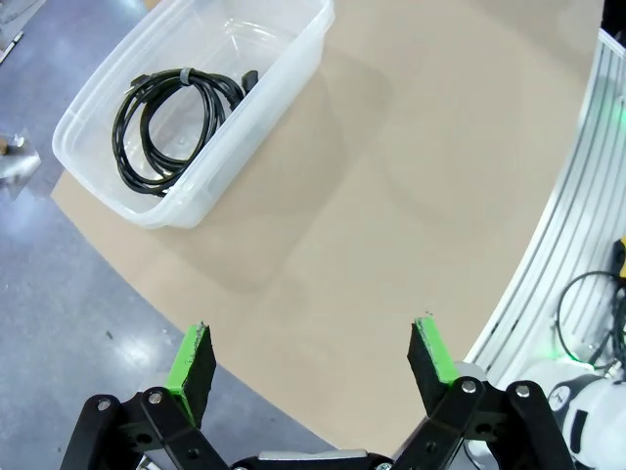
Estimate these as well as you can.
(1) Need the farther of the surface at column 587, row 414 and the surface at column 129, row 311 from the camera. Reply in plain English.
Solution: Farther: the surface at column 129, row 311
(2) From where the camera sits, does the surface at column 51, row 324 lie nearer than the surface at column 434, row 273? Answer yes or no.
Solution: no
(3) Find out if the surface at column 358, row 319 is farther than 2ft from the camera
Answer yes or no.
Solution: no
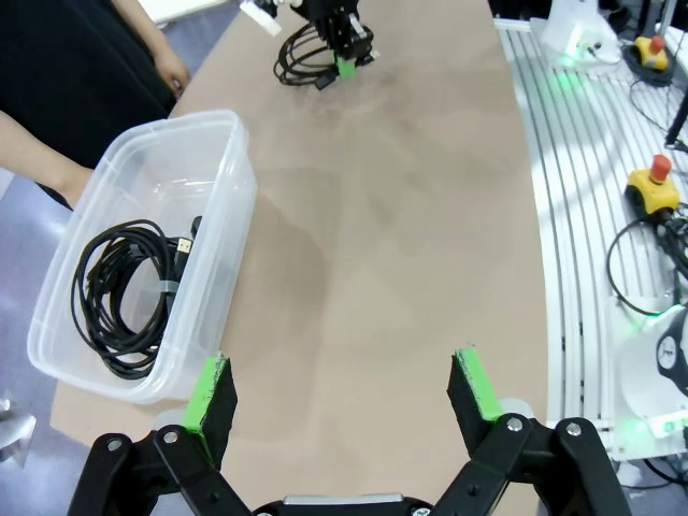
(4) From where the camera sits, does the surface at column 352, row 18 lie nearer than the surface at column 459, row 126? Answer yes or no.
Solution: yes
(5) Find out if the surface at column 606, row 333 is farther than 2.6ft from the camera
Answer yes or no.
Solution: no
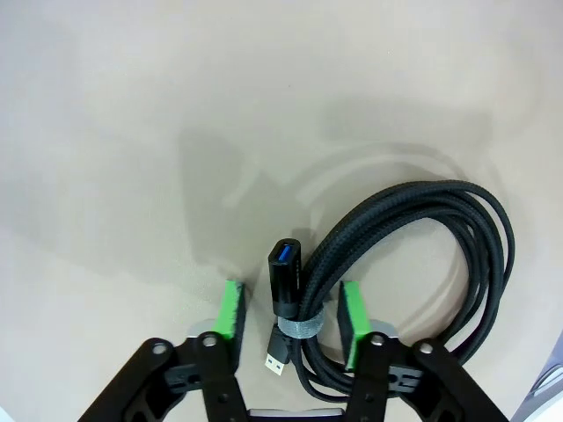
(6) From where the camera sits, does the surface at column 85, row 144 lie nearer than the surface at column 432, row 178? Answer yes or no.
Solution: yes
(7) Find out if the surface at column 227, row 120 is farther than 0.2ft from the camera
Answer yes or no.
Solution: yes
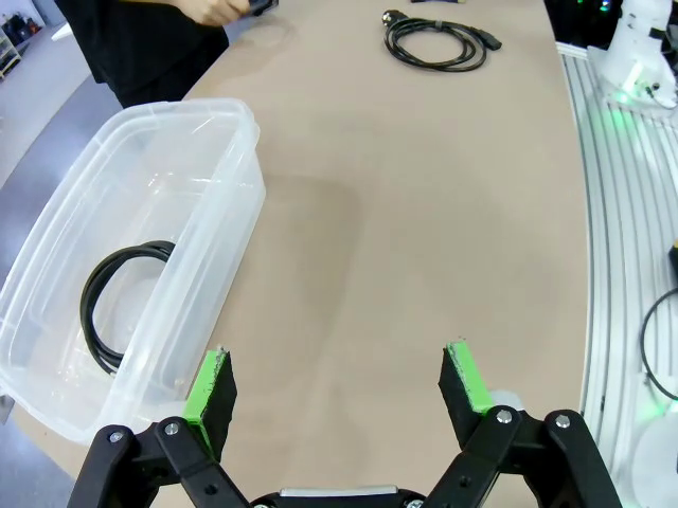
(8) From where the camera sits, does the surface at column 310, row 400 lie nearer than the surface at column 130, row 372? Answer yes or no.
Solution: no
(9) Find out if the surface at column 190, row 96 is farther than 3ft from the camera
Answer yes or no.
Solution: no
